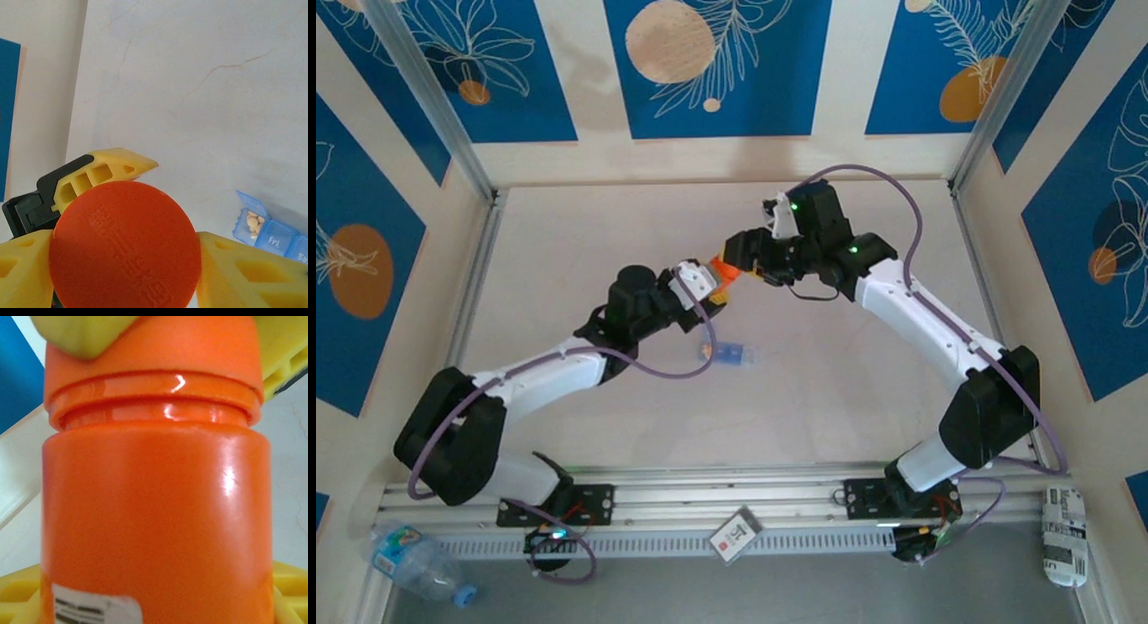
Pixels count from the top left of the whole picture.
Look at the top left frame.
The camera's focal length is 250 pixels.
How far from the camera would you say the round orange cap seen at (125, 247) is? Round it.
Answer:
3 in
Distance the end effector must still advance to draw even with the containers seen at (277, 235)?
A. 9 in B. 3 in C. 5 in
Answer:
C
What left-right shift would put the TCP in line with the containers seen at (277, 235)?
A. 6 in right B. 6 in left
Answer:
A
